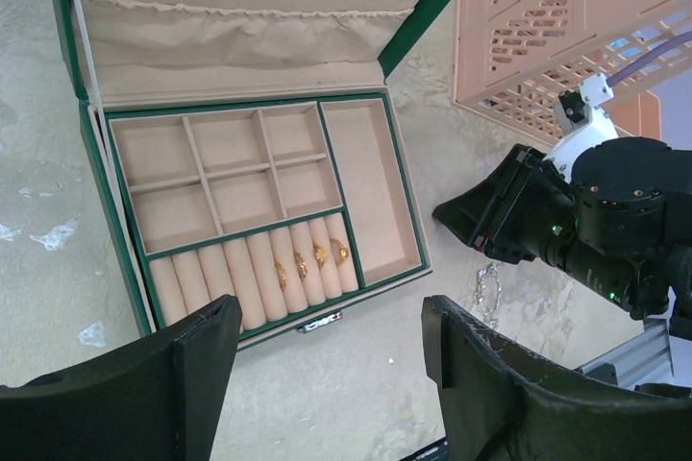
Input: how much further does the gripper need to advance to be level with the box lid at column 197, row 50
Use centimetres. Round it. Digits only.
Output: 17
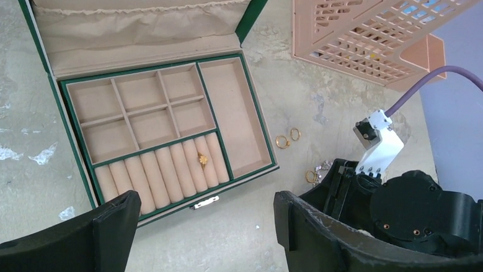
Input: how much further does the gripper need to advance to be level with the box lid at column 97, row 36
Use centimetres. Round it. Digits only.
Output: 17
